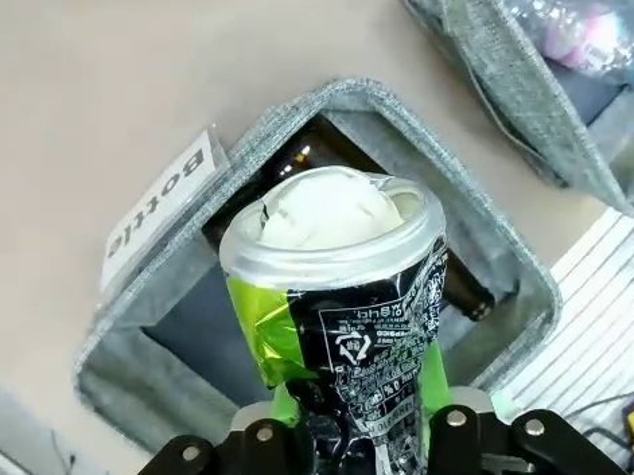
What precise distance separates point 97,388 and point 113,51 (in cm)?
23.5

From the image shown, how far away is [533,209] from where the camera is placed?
1.204 ft

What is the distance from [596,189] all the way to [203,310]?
11.53 inches

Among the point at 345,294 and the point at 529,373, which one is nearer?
the point at 345,294

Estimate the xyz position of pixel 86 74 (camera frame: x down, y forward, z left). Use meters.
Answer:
(-0.116, 0.312, 0.166)

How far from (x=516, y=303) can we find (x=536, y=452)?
280 millimetres

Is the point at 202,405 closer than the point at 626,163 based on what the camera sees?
No

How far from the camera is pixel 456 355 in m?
0.368

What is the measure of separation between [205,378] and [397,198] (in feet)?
1.011

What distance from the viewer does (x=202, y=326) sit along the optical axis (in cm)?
36.8

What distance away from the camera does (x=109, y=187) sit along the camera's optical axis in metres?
0.337

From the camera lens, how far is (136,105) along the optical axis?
32.2cm

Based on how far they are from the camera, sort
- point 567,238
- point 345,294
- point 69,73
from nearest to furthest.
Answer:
1. point 345,294
2. point 69,73
3. point 567,238

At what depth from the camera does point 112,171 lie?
334mm

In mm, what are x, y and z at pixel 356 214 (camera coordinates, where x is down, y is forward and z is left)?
(-5, 117, -9)

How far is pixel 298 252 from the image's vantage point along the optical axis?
0.111m

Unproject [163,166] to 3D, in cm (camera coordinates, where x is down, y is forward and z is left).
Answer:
(-5.1, 33.7, 11.0)

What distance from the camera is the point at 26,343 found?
1.205 ft

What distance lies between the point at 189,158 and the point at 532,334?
0.263m

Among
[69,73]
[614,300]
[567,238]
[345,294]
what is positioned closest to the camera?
[345,294]

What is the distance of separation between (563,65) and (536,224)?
0.131 metres

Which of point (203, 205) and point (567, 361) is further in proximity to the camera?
point (567, 361)

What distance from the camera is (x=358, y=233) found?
114 millimetres
